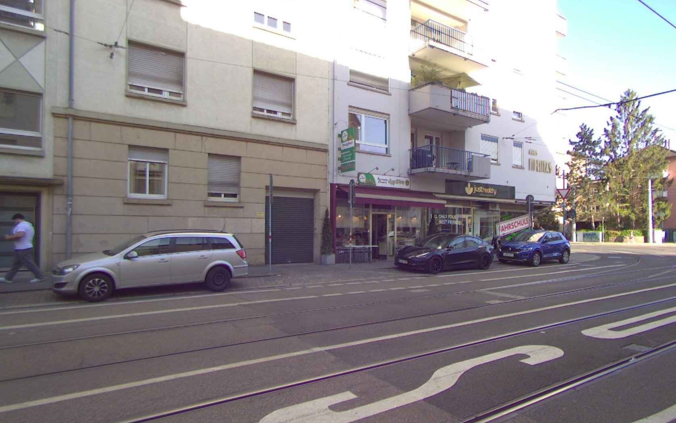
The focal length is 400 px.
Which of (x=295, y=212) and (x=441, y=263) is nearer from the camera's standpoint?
(x=441, y=263)

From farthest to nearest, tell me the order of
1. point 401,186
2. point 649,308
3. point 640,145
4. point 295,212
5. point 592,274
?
point 640,145 → point 401,186 → point 295,212 → point 592,274 → point 649,308

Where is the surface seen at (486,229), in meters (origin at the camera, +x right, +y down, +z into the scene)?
(9.49, 1.12, 25.14)

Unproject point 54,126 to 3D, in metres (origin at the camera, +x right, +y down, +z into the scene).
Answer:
(-8.23, -2.35, 11.72)

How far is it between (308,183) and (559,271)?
9.66 metres

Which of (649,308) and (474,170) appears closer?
(649,308)

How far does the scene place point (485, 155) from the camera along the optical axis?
20020 millimetres

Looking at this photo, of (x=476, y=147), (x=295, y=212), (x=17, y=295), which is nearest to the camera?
(x=17, y=295)

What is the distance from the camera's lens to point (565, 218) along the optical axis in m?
68.9

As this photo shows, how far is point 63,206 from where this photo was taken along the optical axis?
11.8m

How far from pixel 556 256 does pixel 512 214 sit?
7.29 m

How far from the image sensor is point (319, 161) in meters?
16.5

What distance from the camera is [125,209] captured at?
12.7 meters

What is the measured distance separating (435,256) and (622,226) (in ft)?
189

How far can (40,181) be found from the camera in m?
11.6

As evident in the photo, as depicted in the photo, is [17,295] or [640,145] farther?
[640,145]

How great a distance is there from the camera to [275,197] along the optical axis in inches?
624

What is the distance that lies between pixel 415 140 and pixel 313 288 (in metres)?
13.2

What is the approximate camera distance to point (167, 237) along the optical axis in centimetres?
991

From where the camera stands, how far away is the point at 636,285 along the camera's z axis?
9.93 metres

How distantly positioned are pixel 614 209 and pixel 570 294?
2301 inches

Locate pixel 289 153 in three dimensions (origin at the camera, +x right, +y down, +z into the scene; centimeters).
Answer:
(-190, -220, 1578)

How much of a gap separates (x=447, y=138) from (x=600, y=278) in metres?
12.5
